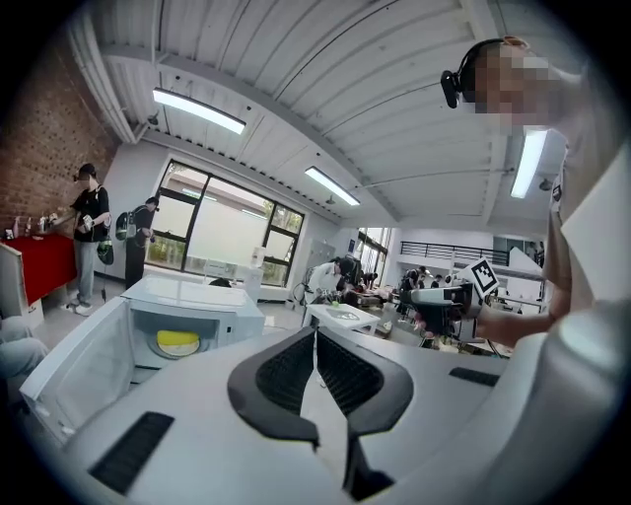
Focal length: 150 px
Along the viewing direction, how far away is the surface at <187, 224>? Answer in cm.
The surface at <187, 224> sits about 249.5 cm away.
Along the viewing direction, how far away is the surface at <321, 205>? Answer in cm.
The surface at <321, 205> sits about 411.9 cm away.
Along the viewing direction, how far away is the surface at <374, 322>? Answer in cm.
The surface at <374, 322> sits about 164.4 cm away.
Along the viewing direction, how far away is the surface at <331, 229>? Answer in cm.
The surface at <331, 229> sits about 460.0 cm away.
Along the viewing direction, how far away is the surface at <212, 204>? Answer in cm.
The surface at <212, 204> sits about 280.3 cm away.
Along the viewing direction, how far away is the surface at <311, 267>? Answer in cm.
The surface at <311, 267> sits about 375.4 cm away.
